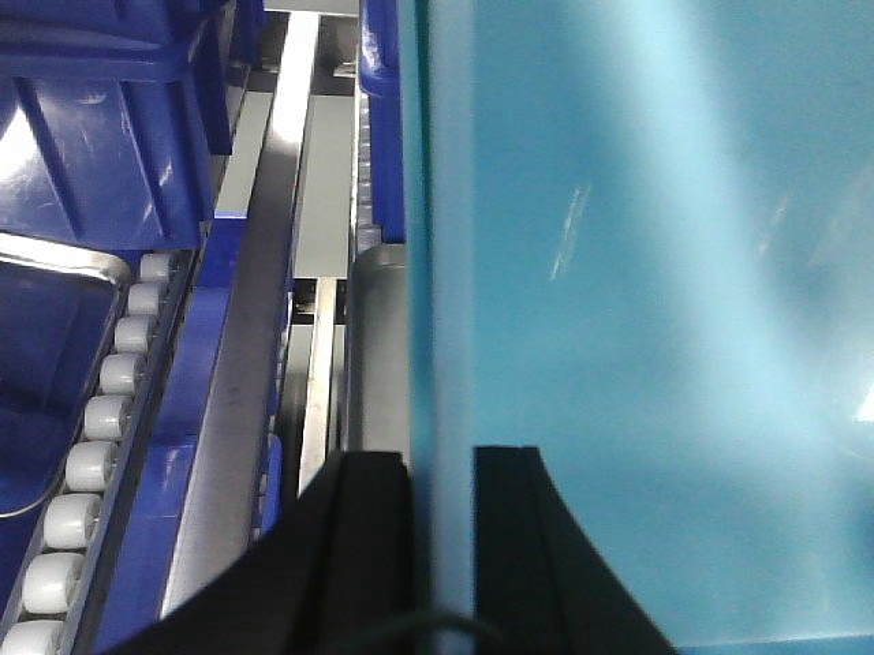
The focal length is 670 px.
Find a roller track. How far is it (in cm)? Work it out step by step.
Location: (96, 425)
Endpoints: (71, 447), (128, 466)
Size in pixels = √((128 - 71)² + (466 - 447)²) = 60 px
Physical size ≈ 3.4 cm
Depth = focal length × physical size / size in pixels = 670 × 3.4 / 60 = 38.0 cm
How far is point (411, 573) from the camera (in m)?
0.086
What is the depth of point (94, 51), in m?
0.409
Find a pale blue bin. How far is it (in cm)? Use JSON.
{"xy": [654, 273], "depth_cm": 21.5}
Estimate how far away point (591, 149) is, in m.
0.218
